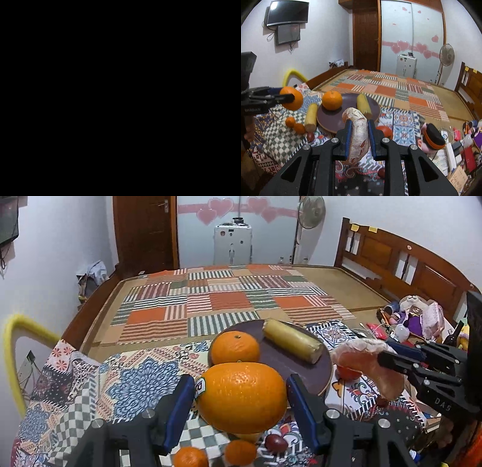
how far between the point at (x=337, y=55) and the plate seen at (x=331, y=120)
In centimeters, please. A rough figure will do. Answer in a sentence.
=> The actual distance between the point at (x=337, y=55) and the plate seen at (x=331, y=120) is close to 222 cm.
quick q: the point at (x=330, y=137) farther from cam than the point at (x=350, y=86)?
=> No.
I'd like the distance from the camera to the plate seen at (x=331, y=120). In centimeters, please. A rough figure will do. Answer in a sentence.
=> The estimated depth of the plate seen at (x=331, y=120) from the camera is 26 cm.
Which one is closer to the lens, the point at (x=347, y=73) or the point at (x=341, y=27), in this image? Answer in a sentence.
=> Between the point at (x=347, y=73) and the point at (x=341, y=27), the one closer to the camera is the point at (x=347, y=73).
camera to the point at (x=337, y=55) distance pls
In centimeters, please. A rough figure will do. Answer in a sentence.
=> Looking through the camera, the point at (x=337, y=55) is about 209 cm away.
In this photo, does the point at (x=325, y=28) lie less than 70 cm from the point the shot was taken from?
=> No.
